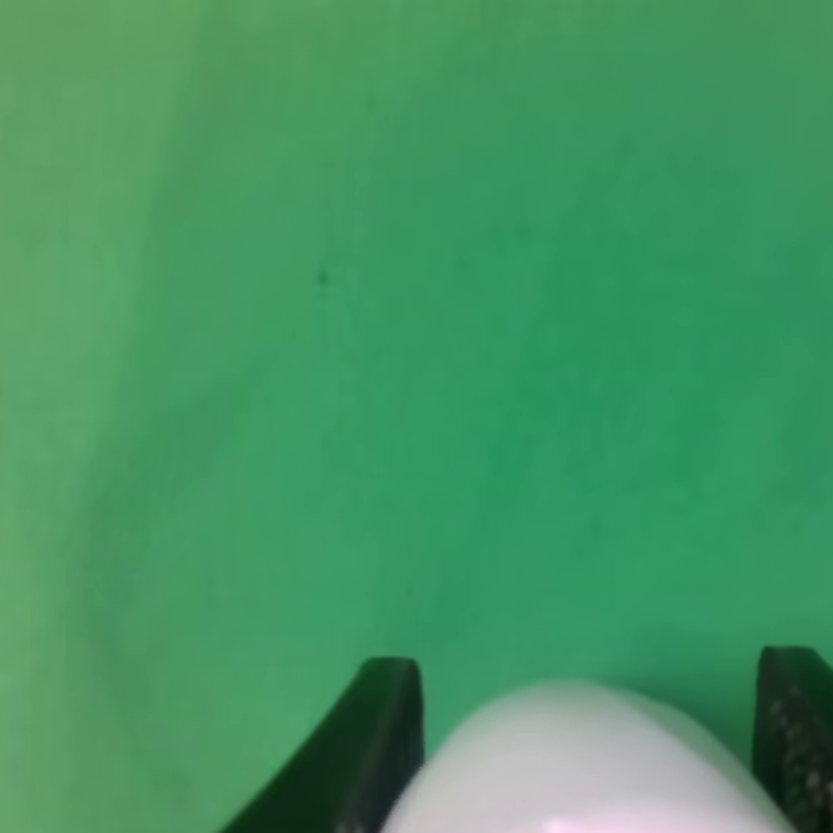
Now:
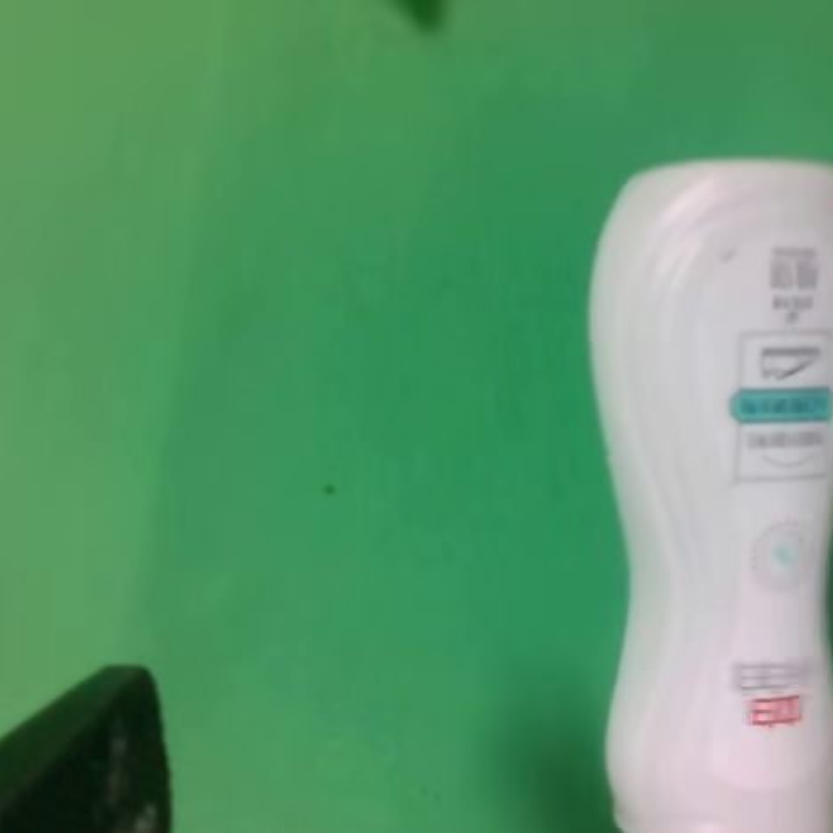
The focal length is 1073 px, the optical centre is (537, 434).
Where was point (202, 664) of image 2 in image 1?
[181, 457]
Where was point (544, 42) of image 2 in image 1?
out of view
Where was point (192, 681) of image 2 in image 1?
[169, 475]
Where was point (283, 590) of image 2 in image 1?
[270, 387]
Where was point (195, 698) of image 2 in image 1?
[172, 492]
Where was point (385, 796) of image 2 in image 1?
[366, 607]
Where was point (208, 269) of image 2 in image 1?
[205, 24]
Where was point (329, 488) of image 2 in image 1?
[325, 282]
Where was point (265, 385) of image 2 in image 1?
[262, 161]
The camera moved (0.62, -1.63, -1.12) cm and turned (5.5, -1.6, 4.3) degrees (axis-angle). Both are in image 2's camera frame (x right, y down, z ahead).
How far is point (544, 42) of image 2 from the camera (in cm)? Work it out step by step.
Match in image 1: out of view, so can't triangulate
Depth by eye ≈ 20.2 cm
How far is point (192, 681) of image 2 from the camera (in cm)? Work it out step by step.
Match in image 1: (169, 475)
Lens distortion: small
Corrected for the turn = (169, 475) rotated by (-5.5, 1.6, -4.3) degrees = (207, 604)
Shift in y = 604 - 681 = -77 px
Pixels from centre = 604 - 434 = 170 px
Depth = (focal length × move down - pixels from centre × move ahead) / shift = (1073 × (-1.63) - 170 × (-1.12)) / (-77) = (-1748.99 - (-190.4)) / (-77) = -1558.59 / (-77) = 20.2 cm
